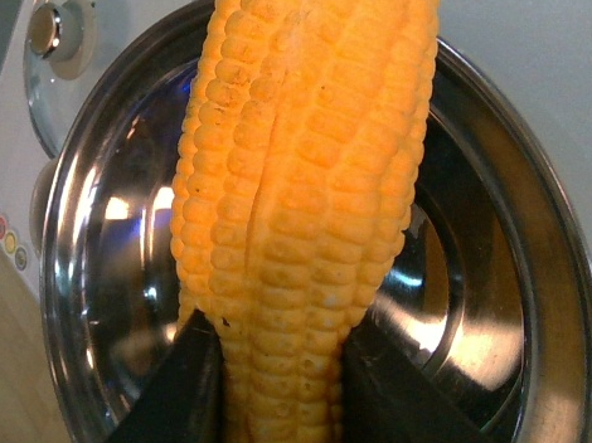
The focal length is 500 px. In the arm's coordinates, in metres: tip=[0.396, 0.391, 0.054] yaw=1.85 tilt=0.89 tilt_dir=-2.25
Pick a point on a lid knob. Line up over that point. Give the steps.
Lid knob: at (53, 30)
Spot straight below the gripper: (456, 293)
Error right in the image ≈ -0.283 m
Error up in the image ≈ 0.199 m
Image right, in the arm's axes = (cos(yaw), sin(yaw)) = (cos(1.85), sin(1.85)) = (-0.276, 0.961)
Image up, in the arm's axes = (-sin(yaw), cos(yaw)) = (-0.961, -0.276)
Move = error right * image right + error up * image up = -0.283 * (-0.276, 0.961) + 0.199 * (-0.961, -0.276) = (-0.113, -0.327) m
Target = tip + move = (0.396, 0.391) + (-0.113, -0.327) = (0.283, 0.064) m
Distance to move = sqrt((-0.113)^2 + (-0.327)^2) = 0.346 m
Lined up already (within 0.02 m)? 0.346 >= 0.02, so no
